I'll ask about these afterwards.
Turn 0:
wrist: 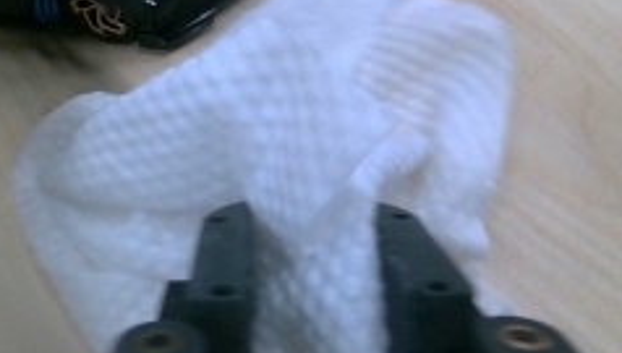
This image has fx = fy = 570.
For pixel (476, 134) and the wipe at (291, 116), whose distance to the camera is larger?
Pixel (476, 134).
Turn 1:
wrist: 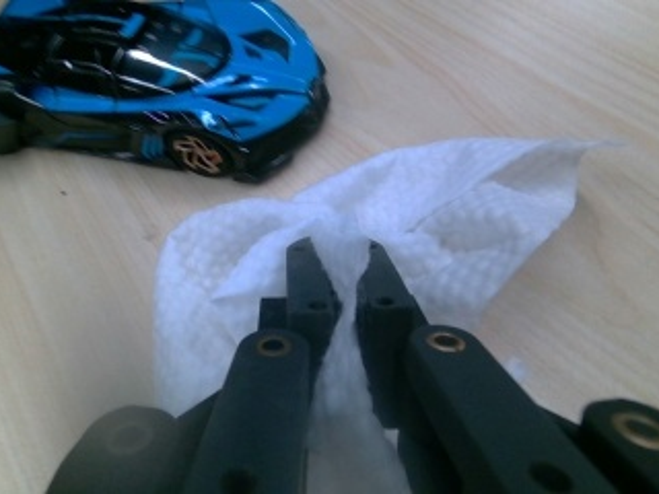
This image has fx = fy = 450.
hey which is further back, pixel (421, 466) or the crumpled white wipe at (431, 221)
The crumpled white wipe at (431, 221).
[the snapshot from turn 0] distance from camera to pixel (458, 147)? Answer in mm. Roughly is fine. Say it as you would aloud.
One hundred seven millimetres.
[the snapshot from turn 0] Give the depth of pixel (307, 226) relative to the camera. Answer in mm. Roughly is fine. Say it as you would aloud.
Eighty-five millimetres.
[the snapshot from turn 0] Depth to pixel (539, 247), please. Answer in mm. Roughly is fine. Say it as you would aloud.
One hundred fifteen millimetres.
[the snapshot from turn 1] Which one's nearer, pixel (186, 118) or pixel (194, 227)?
Pixel (194, 227).
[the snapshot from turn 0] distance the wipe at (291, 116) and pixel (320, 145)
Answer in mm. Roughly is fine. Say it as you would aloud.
Seven millimetres.
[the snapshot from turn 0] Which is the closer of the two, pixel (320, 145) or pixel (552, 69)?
Pixel (320, 145).
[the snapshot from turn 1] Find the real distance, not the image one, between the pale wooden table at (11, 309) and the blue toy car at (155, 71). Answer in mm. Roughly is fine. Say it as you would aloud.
Eighty-nine millimetres.
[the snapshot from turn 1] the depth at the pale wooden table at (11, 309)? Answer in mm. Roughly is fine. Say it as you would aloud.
One hundred thirty-one millimetres.
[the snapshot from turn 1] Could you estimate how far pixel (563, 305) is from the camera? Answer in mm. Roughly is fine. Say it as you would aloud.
One hundred twenty-one millimetres.
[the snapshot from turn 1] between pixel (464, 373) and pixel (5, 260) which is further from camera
Pixel (5, 260).
